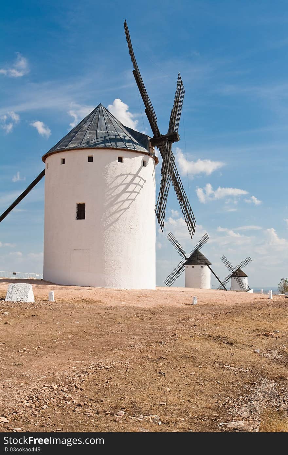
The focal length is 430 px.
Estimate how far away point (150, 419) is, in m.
6.199
